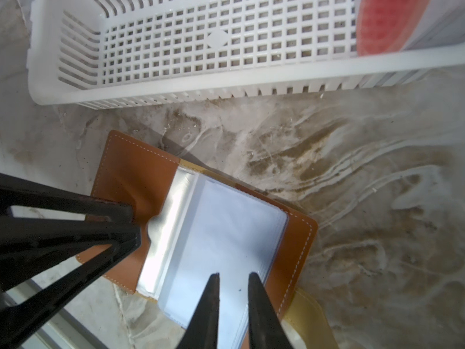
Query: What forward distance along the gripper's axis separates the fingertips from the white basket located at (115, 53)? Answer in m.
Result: The white basket located at (115, 53): 0.138 m.
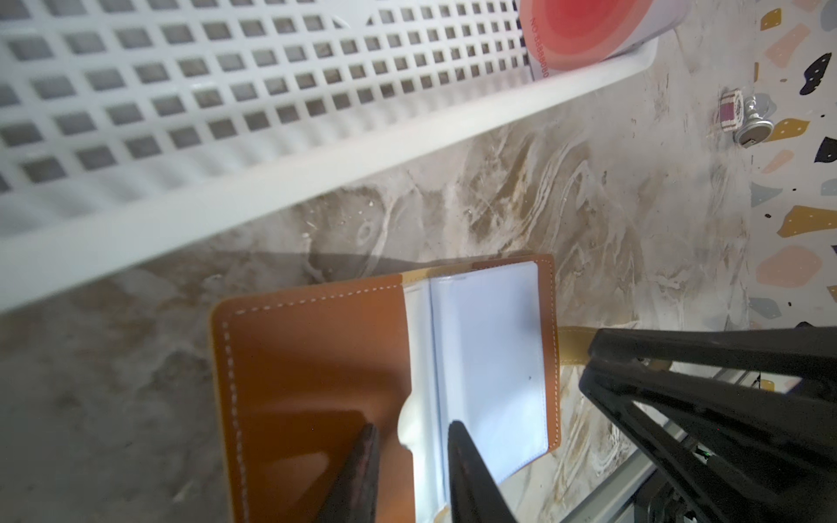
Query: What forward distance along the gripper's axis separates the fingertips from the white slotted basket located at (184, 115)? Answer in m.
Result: The white slotted basket located at (184, 115): 0.028 m.
